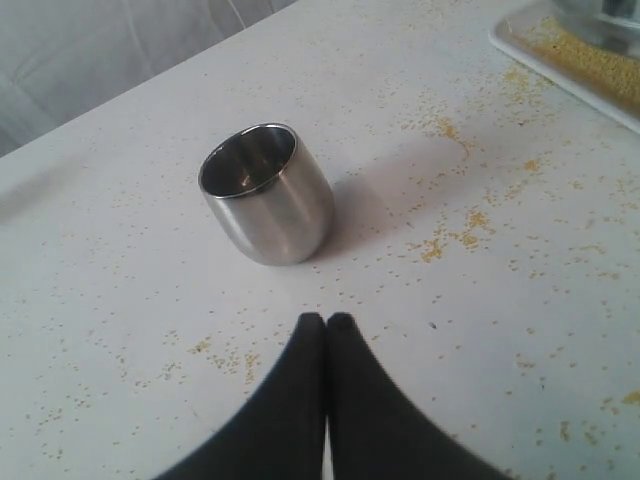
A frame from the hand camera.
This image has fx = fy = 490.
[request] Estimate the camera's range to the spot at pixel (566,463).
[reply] Approx. 198 millimeters
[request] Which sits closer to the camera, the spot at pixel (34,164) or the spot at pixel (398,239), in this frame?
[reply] The spot at pixel (398,239)
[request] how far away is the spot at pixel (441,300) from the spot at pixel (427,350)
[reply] Approx. 31 millimeters
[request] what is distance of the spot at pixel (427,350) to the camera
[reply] Approx. 252 millimeters
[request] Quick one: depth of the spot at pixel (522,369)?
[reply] Approx. 229 millimeters
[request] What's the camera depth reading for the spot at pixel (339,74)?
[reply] Approx. 488 millimeters
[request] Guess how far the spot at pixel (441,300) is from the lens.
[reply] Approx. 270 millimeters
